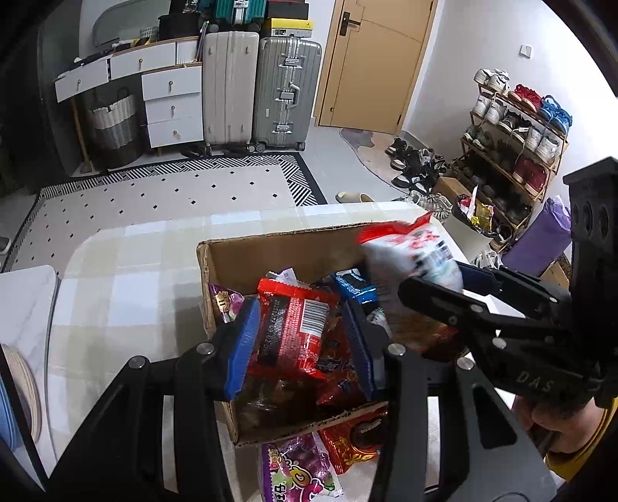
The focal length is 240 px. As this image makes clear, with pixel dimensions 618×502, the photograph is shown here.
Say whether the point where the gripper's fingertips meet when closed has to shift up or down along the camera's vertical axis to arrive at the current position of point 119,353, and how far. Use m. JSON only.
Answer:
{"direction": "down", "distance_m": 0.079}

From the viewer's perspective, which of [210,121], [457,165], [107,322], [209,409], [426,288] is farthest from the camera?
[457,165]

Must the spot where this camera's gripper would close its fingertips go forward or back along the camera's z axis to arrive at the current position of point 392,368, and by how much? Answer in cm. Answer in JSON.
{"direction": "back", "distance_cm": 6.1}

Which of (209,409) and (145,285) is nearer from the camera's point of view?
(209,409)

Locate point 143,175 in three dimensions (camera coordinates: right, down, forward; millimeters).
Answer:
(-949, -420, 1132)

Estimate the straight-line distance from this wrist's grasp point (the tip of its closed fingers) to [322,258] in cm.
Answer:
11.1

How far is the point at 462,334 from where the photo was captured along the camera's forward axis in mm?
97

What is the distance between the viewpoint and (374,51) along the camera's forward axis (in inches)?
58.17

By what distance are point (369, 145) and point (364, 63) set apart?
0.782 meters

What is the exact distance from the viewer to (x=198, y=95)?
3.208 ft

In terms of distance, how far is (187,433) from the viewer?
0.040 m

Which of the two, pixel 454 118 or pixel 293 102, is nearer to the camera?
pixel 293 102

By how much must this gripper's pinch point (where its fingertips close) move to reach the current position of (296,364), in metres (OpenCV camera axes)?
(-0.004, 0.048, 0.021)

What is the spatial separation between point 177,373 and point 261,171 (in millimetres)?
1345

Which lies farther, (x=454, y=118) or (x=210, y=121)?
(x=454, y=118)

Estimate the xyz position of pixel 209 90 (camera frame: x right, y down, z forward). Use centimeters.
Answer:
(-48.7, -80.6, 96.5)

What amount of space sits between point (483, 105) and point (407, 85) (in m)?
1.038

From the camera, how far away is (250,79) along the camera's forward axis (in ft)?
3.293

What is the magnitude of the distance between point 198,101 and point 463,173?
182.2 centimetres

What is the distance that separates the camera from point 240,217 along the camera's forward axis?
0.345 metres

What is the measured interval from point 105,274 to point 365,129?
94.60 inches

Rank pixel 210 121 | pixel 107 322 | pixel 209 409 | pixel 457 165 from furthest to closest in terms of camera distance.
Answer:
1. pixel 457 165
2. pixel 210 121
3. pixel 107 322
4. pixel 209 409

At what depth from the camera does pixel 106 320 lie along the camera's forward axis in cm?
19.2

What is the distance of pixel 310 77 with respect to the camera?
109.5 cm

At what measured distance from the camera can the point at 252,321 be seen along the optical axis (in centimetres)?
10.3

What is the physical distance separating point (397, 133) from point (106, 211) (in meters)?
2.718

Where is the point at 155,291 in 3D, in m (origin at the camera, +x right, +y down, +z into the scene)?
(-0.174, 0.053, 0.236)
